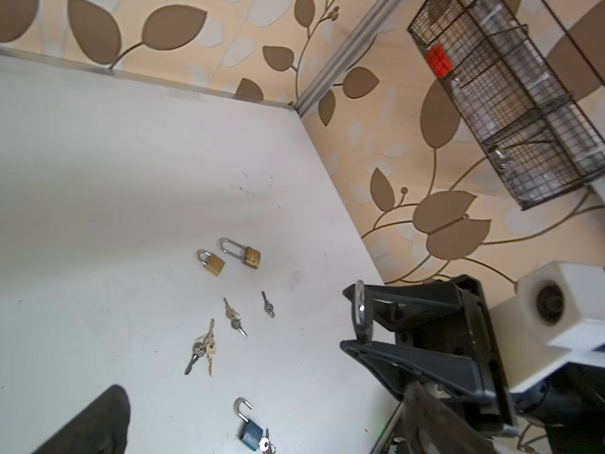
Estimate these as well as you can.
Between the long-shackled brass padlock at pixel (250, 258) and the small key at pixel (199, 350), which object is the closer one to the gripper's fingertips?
The small key
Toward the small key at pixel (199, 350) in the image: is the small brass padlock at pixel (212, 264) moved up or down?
Down
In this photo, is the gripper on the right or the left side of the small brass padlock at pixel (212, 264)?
Right
